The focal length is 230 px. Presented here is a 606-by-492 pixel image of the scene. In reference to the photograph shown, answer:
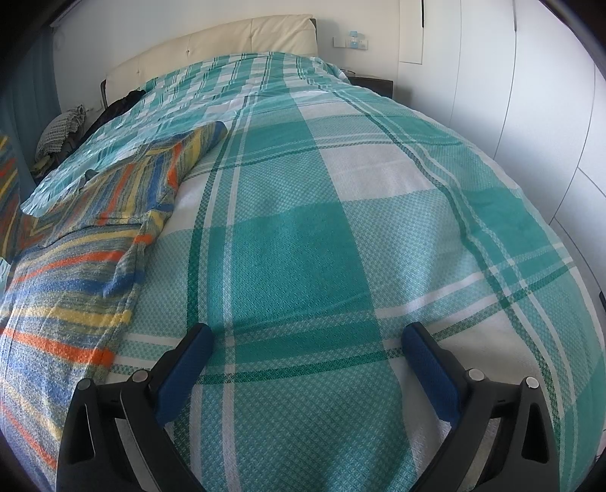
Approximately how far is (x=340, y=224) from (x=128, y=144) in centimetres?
45.8

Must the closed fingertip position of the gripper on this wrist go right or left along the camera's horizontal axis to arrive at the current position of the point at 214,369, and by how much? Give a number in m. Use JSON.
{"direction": "left", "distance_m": 0.040}

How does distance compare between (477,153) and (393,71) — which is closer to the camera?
(477,153)

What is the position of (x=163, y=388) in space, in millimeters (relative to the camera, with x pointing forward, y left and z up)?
(56, 46, -41)

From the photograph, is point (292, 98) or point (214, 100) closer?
point (292, 98)

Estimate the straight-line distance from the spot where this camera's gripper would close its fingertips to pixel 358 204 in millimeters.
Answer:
77

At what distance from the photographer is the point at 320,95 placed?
33.6 cm

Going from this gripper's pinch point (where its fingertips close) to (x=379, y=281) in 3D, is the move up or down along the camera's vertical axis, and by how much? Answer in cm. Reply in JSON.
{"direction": "up", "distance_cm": 2.6}

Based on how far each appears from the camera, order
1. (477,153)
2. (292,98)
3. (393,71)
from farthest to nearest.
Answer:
(393,71) → (292,98) → (477,153)

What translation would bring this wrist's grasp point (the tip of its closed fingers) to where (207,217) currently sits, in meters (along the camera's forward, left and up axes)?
(0.018, 0.069, 0.065)

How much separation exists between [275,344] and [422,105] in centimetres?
158.7

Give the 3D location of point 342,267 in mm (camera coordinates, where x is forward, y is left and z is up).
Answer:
(111, -17, -4)

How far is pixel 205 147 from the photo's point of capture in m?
0.210

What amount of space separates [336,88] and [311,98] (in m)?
0.175

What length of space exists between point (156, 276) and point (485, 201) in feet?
0.762

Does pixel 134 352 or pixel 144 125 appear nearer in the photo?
pixel 134 352

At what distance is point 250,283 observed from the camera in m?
0.111

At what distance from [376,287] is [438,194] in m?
0.090

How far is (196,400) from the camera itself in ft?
0.250

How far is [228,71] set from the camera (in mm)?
898

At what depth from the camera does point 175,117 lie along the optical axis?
1.164 feet

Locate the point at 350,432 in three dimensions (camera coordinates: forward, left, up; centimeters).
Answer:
(6.7, -1.6, -6.3)

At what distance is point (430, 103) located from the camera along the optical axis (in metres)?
1.007

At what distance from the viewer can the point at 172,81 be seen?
0.926 metres

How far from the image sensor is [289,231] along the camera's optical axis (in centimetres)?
12.9

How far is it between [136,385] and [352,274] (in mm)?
101

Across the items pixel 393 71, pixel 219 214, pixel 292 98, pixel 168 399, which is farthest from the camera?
pixel 393 71
